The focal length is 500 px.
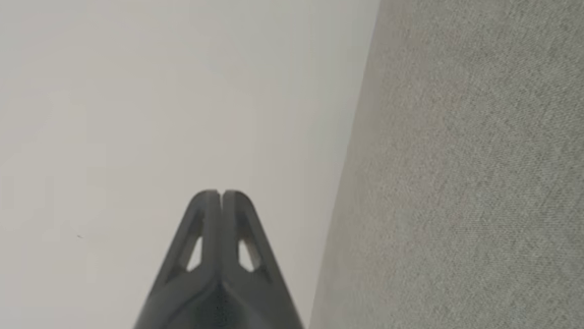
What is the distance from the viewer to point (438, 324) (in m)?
0.287

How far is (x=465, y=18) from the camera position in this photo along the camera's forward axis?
0.810 ft

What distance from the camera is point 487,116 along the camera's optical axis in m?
0.232

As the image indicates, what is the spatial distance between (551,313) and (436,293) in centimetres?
9.2

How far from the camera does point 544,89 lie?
196 mm

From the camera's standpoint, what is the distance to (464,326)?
0.261m

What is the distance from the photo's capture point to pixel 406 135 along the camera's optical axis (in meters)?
0.321

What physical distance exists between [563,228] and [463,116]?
0.077 meters

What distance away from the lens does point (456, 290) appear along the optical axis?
0.267 meters

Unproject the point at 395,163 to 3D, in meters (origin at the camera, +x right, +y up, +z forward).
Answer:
(0.066, 0.001, 0.344)

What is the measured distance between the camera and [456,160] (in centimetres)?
26.0

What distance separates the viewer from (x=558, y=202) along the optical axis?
0.631ft

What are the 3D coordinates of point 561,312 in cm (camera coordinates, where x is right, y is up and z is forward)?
(9.3, -5.1, 19.5)

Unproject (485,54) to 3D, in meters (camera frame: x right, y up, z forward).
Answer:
(0.084, 0.049, 0.232)
